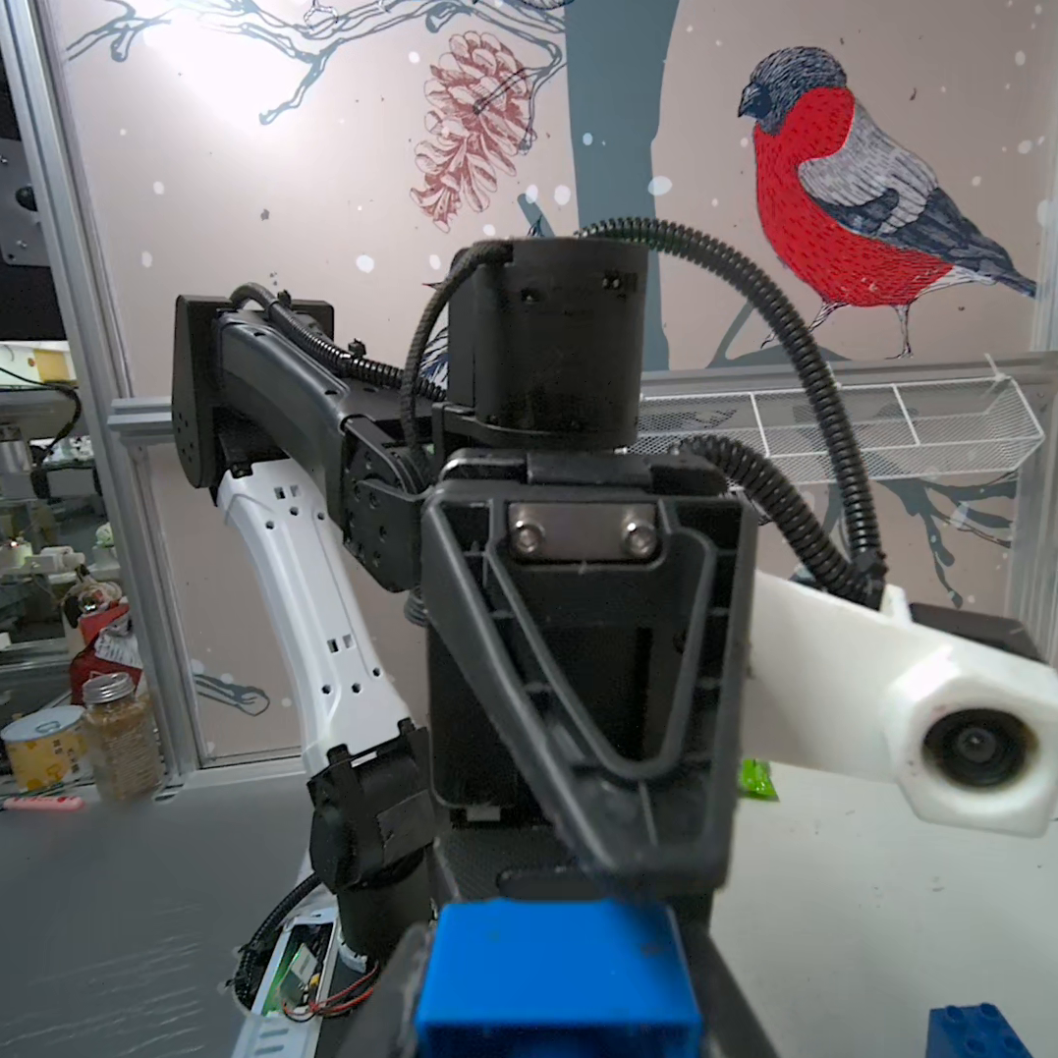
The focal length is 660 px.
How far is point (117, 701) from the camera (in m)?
0.659
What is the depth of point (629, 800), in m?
0.084
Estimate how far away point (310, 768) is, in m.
0.414
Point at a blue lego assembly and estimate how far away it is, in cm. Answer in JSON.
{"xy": [558, 1013], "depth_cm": 7.4}
